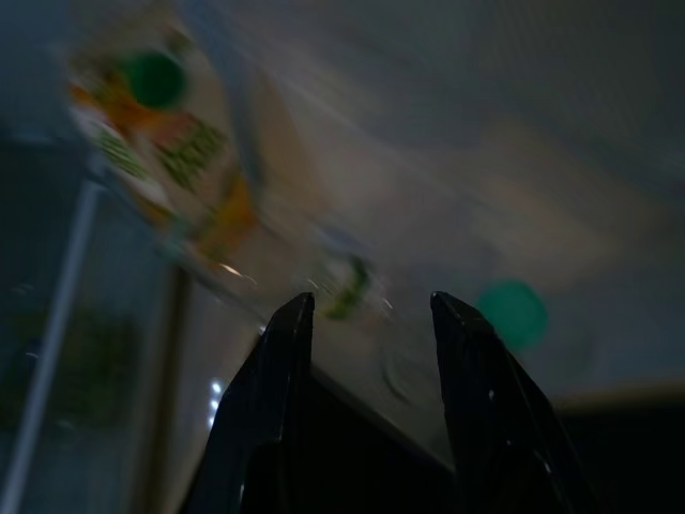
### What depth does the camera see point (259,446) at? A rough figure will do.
0.06 m

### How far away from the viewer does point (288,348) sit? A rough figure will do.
0.08 m

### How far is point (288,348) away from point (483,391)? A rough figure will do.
0.04 m

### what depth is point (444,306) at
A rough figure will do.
0.10 m

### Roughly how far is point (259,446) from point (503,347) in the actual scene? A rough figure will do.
0.05 m

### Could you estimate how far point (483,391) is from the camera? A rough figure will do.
0.08 m

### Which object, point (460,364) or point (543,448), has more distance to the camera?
Point (460,364)

